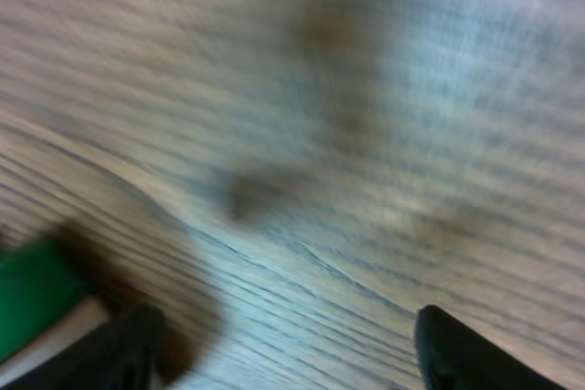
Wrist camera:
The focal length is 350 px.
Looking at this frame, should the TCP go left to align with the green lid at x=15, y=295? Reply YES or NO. YES.
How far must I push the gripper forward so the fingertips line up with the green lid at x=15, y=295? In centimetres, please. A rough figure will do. About 2 centimeters.
